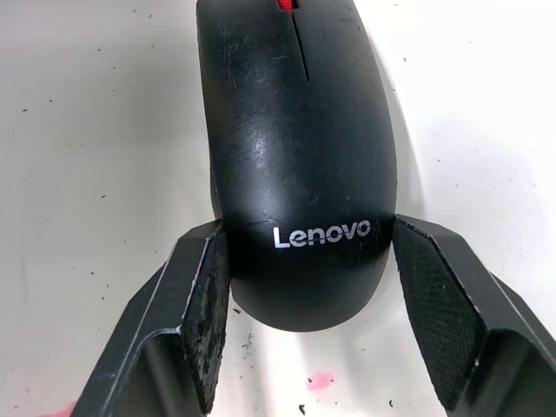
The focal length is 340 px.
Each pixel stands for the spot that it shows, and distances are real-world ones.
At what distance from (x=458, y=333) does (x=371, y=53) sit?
0.294 ft

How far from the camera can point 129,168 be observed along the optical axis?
0.403 feet

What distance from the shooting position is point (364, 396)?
4.66 inches

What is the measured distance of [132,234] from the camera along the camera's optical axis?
12.0cm

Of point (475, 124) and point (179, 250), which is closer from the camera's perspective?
point (179, 250)

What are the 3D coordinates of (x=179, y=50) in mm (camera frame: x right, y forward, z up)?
(-38, 131, 60)

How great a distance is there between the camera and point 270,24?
0.315ft

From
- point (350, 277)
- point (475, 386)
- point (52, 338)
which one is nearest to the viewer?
point (475, 386)

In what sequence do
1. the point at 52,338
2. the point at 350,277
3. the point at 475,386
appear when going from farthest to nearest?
the point at 52,338 → the point at 350,277 → the point at 475,386

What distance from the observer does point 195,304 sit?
62 millimetres

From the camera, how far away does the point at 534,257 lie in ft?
0.433

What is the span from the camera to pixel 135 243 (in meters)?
0.120

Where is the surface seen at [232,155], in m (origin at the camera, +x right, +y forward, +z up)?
(-0.012, 0.091, 0.013)

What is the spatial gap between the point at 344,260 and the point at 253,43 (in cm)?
6.5

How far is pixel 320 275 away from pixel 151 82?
0.317 ft

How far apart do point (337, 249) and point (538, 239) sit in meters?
0.101

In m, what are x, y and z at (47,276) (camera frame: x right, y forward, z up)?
(-0.079, 0.116, -0.024)

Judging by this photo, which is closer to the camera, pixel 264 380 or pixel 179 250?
pixel 179 250

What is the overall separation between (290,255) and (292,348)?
0.166 feet

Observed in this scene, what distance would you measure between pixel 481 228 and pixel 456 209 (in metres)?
0.012

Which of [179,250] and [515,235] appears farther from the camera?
[515,235]

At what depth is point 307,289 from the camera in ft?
0.283

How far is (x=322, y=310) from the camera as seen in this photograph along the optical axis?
0.090m
